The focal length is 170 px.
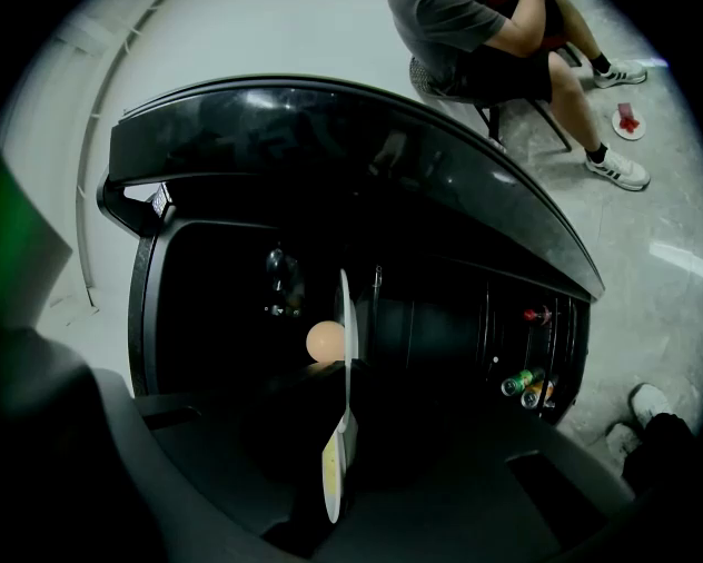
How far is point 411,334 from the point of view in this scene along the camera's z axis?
0.423m

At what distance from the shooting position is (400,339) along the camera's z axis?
416 mm

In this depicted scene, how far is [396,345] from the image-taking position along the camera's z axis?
1.356 feet

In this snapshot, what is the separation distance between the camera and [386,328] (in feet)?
1.346

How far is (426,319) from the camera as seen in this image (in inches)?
17.18

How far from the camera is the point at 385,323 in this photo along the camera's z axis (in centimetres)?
41.0

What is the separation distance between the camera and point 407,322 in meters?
0.422
